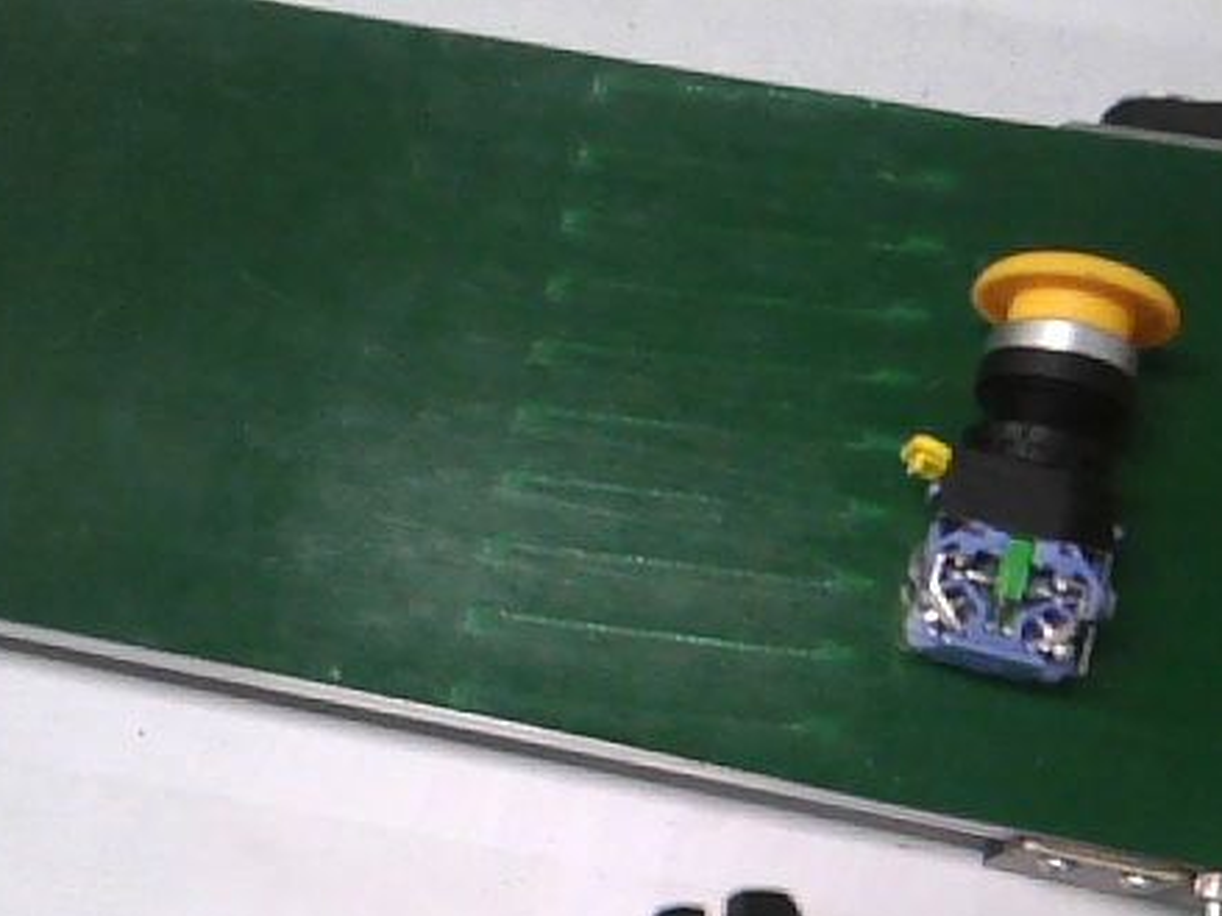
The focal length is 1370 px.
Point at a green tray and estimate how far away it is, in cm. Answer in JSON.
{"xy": [427, 366], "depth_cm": 28.6}
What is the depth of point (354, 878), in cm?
33.5
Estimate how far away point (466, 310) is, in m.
0.288
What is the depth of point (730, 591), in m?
0.274
